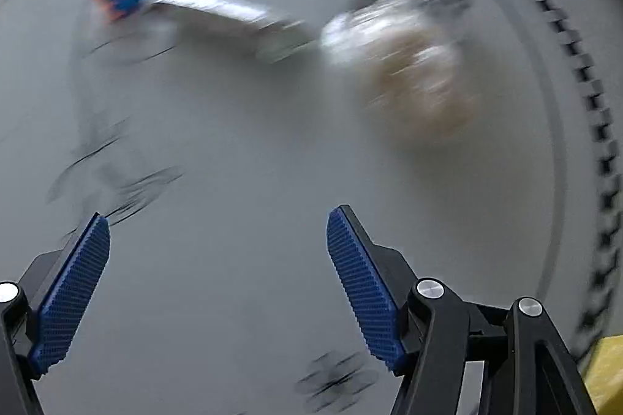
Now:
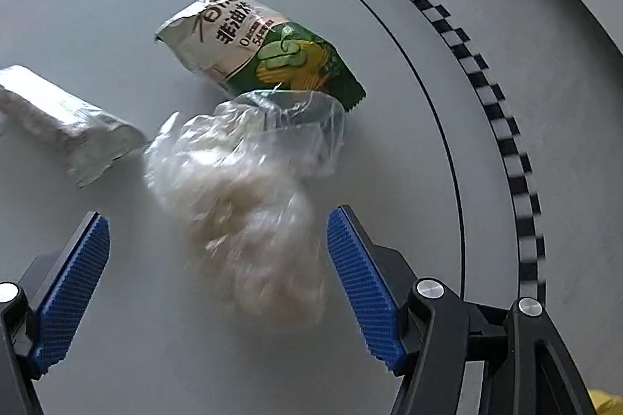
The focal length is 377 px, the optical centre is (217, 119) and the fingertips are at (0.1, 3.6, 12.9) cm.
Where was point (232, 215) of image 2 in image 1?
[409, 53]
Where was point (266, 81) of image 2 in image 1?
out of view
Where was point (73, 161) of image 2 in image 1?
[259, 48]
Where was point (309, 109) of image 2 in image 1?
out of view
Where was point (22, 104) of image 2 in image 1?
[207, 12]
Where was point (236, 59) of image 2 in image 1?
out of view
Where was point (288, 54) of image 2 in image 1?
out of view
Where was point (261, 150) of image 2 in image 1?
[421, 16]
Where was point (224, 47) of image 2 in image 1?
out of view
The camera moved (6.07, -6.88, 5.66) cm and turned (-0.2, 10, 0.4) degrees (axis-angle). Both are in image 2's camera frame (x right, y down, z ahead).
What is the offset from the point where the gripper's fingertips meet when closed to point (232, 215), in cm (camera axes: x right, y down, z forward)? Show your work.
In image 1: (409, 53)
Lens distortion: large, but it mostly cancels out here
Corrected for the turn = (409, 53) rotated by (0.2, -10, -0.4) degrees = (332, 55)
Shift in y = 55 - 215 = -160 px
Pixels from centre = 55 - 119 = -64 px
Depth = (focal length * move down - pixels from centre * move ahead) / shift = (377 * (-6.88) - (-64) * 5.66) / (-160) = (-2593.76 - (-362.24)) / (-160) = -2231.52 / (-160) = 13.9 cm
Right of the camera = (x - centre x) * depth / focal length = (232 - 217) * 13.9 / 377 = 0.6 cm
Down from the camera = (y - centre y) * depth / focal length = (215 - 119) * 13.9 / 377 = 3.5 cm
Offset = (right, down, depth) - fingertips = (0.6, 3.5, 13.9) - (0.1, 3.6, 12.9) = (0.5, -0.1, 1.0) cm
Would closing now pinch that exact spot? maybe
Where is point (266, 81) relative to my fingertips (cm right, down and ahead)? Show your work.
In image 1: out of view, so can't triangulate
Depth ~ 16.9 cm
Right of the camera = (x - centre x) * depth / focal length = (266 - 217) * 16.9 / 377 = 2.2 cm
Down from the camera = (y - centre y) * depth / focal length = (81 - 119) * 16.9 / 377 = -1.7 cm
Offset = (right, down, depth) - fingertips = (2.2, -1.7, 16.9) - (0.1, 3.6, 12.9) = (2.1, -5.3, 4.0) cm
Would closing now pinch that exact spot? no
